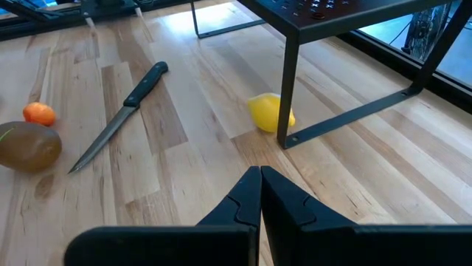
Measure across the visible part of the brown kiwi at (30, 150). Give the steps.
Actual span ≈ 5.1 cm
Opposite edges: (30, 123), (30, 171)
Span in the image = 171 − 123 = 48 px
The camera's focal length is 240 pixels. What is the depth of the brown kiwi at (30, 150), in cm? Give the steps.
Depth = focal length × actual span / span in the image = 240 × 5.1 / 48 = 25.5 cm
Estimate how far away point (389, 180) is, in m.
0.233
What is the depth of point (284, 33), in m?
0.178
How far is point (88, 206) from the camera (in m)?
0.228
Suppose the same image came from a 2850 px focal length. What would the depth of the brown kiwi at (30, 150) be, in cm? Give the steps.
Depth = focal length × actual span / span in the image = 2850 × 5.1 / 48 = 302.8 cm
